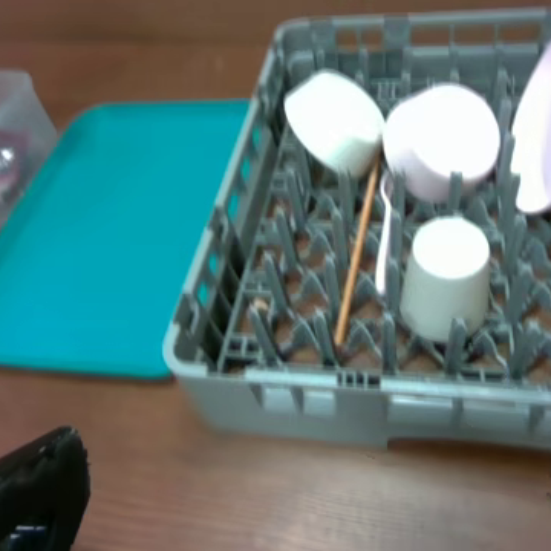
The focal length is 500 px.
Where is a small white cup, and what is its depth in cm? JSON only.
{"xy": [334, 115], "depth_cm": 48.8}
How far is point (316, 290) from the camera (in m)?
0.497
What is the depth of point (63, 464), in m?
0.086
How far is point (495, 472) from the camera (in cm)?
38.3
